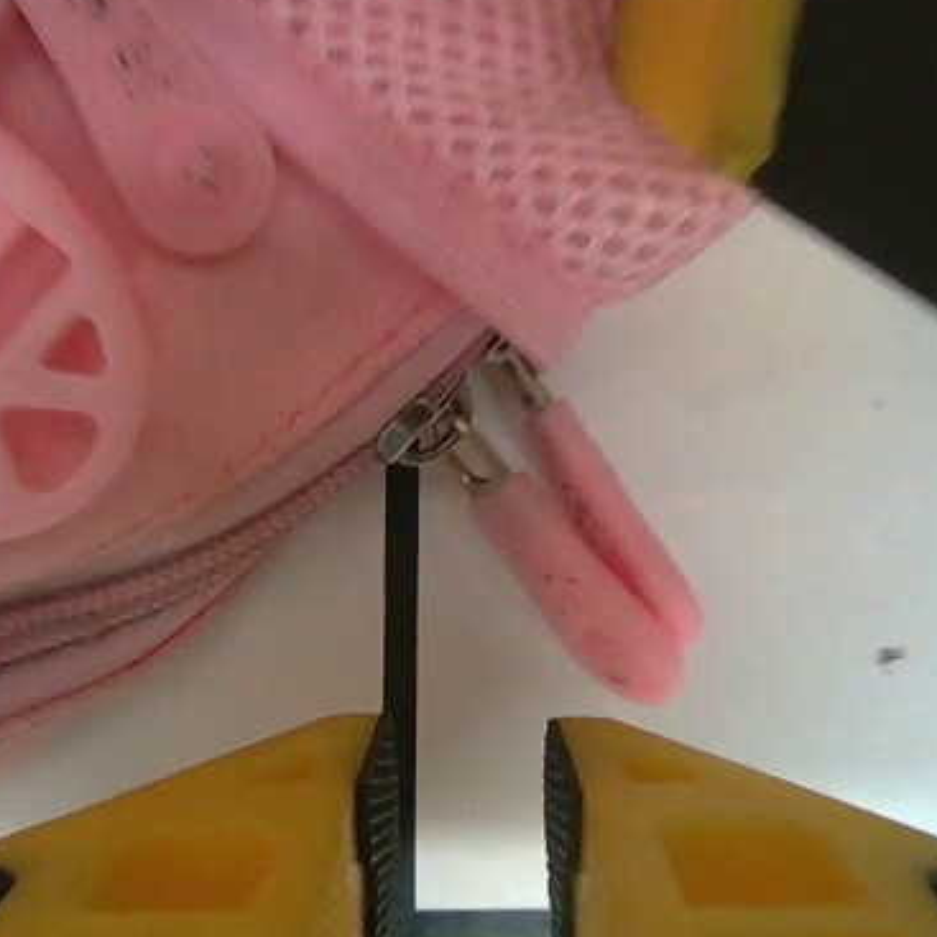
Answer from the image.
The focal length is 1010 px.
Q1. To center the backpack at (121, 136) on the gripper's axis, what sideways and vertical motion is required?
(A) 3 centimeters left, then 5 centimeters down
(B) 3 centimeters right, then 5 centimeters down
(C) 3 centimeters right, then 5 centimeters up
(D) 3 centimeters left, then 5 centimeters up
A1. D

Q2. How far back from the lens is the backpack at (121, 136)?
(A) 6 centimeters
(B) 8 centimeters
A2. B

